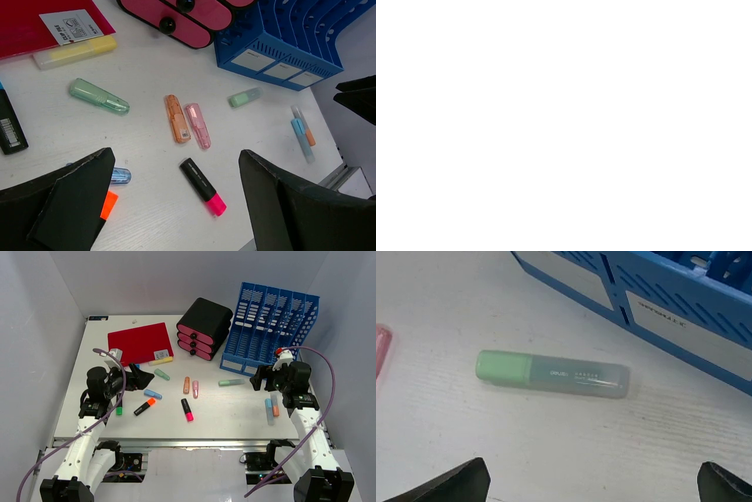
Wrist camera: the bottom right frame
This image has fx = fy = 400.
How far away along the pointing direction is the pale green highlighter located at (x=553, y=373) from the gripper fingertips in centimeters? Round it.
about 13 centimeters
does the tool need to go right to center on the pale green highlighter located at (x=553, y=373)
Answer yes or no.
no
